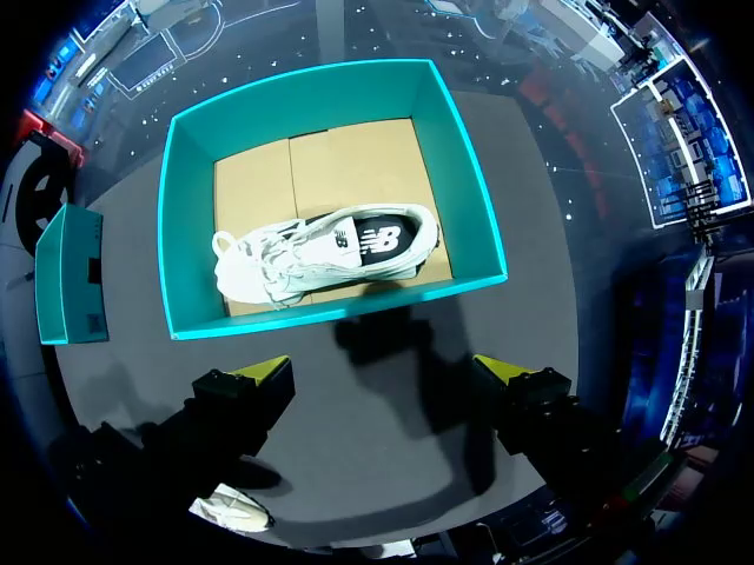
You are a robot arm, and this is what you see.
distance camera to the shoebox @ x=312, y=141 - 35.7 cm
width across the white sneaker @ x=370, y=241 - 7.3 cm
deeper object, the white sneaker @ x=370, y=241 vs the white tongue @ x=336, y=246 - The white sneaker
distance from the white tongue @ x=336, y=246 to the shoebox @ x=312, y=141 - 22.2 cm
